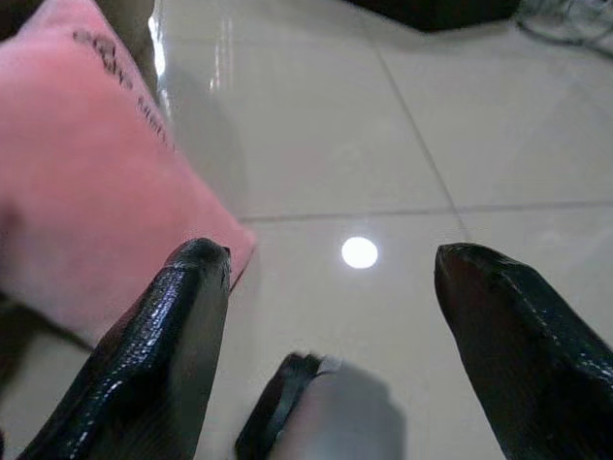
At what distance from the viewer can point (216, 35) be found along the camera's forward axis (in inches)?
34.03

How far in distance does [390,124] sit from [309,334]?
0.46 m

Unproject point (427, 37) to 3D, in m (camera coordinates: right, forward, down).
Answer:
(0.295, 0.957, -0.471)

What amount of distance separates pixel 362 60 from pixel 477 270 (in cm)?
88.2

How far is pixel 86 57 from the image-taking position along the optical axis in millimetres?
321

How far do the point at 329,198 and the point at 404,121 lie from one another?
0.873ft

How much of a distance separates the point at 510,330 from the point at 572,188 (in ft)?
2.82

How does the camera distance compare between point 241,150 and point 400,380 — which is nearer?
point 400,380

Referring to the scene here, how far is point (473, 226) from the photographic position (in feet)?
2.20

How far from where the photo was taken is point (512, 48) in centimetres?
98.0

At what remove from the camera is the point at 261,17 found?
920 millimetres

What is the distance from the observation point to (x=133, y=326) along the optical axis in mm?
63

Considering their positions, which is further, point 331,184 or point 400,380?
point 331,184

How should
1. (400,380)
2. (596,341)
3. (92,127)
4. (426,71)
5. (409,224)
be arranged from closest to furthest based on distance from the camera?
(596,341)
(92,127)
(400,380)
(409,224)
(426,71)

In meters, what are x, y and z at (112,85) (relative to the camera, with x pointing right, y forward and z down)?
(-0.167, 0.335, -0.123)

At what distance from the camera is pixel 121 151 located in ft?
1.13

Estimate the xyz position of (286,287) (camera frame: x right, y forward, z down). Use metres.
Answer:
(-0.028, 0.556, 0.081)

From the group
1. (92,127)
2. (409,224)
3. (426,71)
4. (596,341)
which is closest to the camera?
(596,341)

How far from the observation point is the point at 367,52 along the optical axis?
889mm

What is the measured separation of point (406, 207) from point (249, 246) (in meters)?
0.29

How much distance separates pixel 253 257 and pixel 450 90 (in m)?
0.59

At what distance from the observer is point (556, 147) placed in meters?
0.81

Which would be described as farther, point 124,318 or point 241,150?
point 241,150
